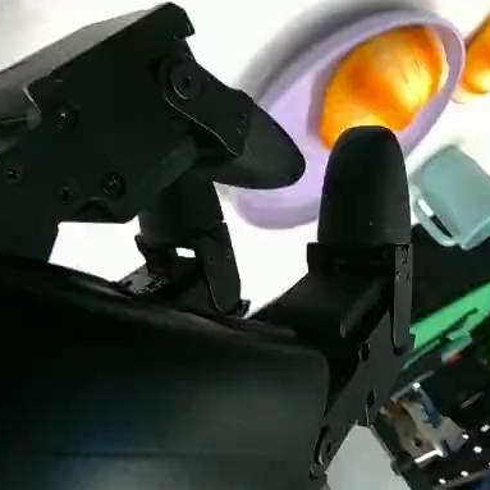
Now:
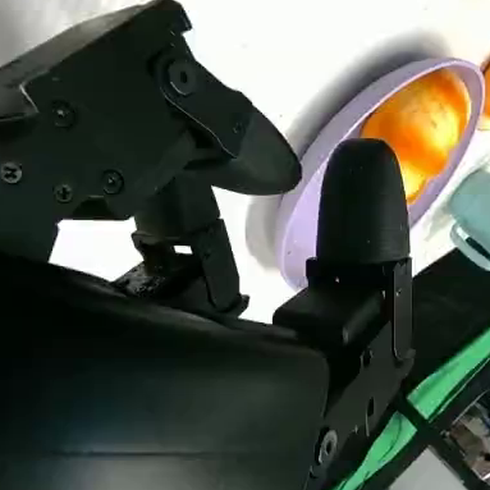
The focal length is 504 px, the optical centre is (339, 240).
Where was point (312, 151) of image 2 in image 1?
[279, 81]
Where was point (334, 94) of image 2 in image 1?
[310, 27]
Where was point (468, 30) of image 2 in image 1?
out of view
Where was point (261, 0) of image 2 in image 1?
out of view
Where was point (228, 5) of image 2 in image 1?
out of view
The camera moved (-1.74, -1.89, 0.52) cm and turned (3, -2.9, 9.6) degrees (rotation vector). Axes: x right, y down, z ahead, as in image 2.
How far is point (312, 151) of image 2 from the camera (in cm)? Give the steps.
In image 1: (279, 81)
Lens distortion: small
With the camera's turn undone = (279, 81) rotated by (-3, 2.9, -9.6) degrees = (282, 120)
Parallax in y = 120 - 151 = -31 px
Pixels from centre = 120 - 240 = -120 px
Depth = (focal length * move down - pixels from centre * move ahead) / parallax = (504 * (-1.89) - (-120) * 0.52) / (-31) = (-952.56 - (-62.4)) / (-31) = -890.16 / (-31) = 28.7 cm
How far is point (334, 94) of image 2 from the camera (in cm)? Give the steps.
In image 1: (310, 27)
Lens distortion: small
With the camera's turn undone = (310, 27) rotated by (-3, 2.9, -9.6) degrees = (304, 63)
Parallax in y = 63 - 94 = -31 px
Pixels from centre = 63 - 240 = -177 px
Depth = (focal length * move down - pixels from centre * move ahead) / parallax = (504 * (-1.89) - (-177) * 0.52) / (-31) = (-952.56 - (-92.04)) / (-31) = -860.52 / (-31) = 27.8 cm
